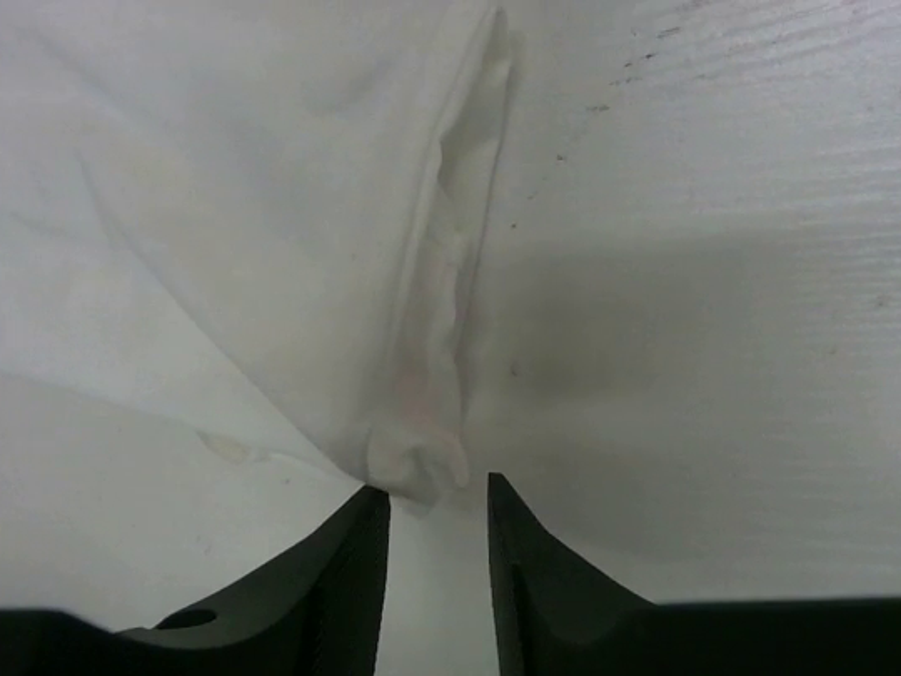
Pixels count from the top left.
### Is my end effector aligned on the white garment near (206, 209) inside 40 millimeters? Answer yes or no.
No

### Along the tool's pointing axis, how far past the tip is the white garment in mm? Number only.
68

